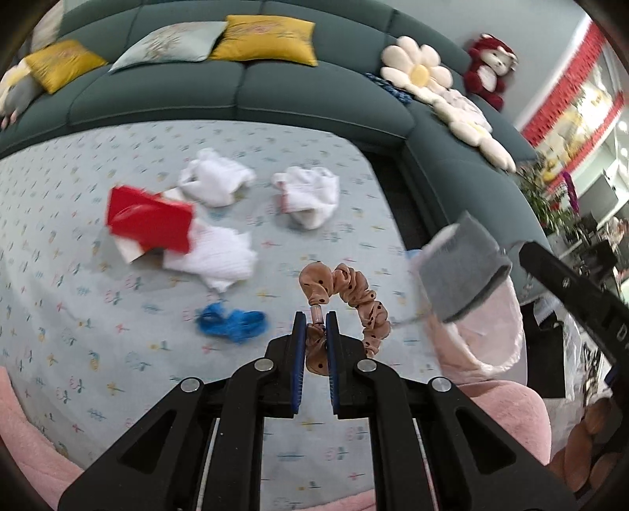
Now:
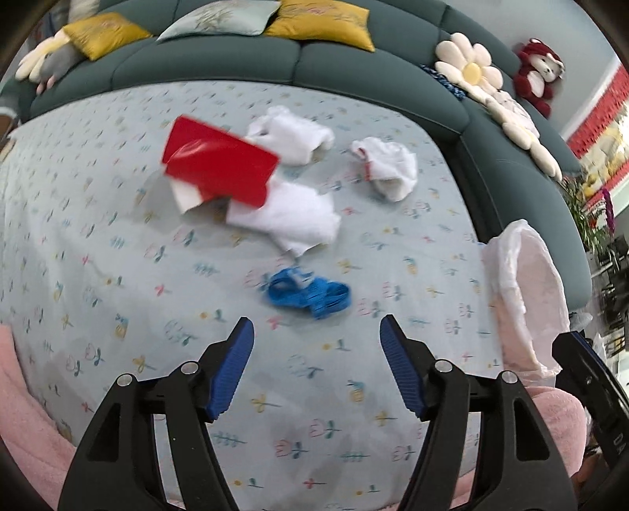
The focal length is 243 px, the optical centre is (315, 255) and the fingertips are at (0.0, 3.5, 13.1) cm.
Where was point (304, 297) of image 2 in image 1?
[224, 327]
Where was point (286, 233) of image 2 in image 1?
[210, 273]
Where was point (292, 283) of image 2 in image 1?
[216, 316]
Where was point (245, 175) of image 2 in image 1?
[169, 230]
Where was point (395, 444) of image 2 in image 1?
[326, 445]
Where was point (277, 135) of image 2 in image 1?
[203, 181]
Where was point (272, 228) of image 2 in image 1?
[198, 270]
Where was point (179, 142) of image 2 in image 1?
[116, 208]
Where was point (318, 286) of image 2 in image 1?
[235, 317]
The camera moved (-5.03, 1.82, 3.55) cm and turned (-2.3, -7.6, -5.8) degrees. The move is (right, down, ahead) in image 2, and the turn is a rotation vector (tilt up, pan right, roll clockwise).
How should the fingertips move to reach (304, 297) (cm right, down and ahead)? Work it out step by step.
In image 1: (224, 327)
Lens distortion: too large to triangulate
Estimated depth ≈ 17.2 cm
Right of the camera = (x − centre x) × depth / focal length = (304 − 315) × 17.2 / 243 = -0.8 cm
Down from the camera = (y − centre y) × depth / focal length = (297 − 255) × 17.2 / 243 = 3.0 cm
Offset = (right, down, depth) − fingertips = (-0.8, 3.0, 17.2) − (0.0, 3.5, 13.1) = (-0.8, -0.5, 4.1) cm
Between the fingers? no
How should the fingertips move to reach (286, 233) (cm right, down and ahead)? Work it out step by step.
In image 1: (210, 273)
Lens distortion: too large to triangulate
Estimated depth ≈ 20.4 cm
Right of the camera = (x − centre x) × depth / focal length = (286 − 315) × 20.4 / 243 = -2.4 cm
Down from the camera = (y − centre y) × depth / focal length = (233 − 255) × 20.4 / 243 = -1.8 cm
Offset = (right, down, depth) − fingertips = (-2.4, -1.8, 20.4) − (0.0, 3.5, 13.1) = (-2.4, -5.3, 7.3) cm
Between the fingers? no
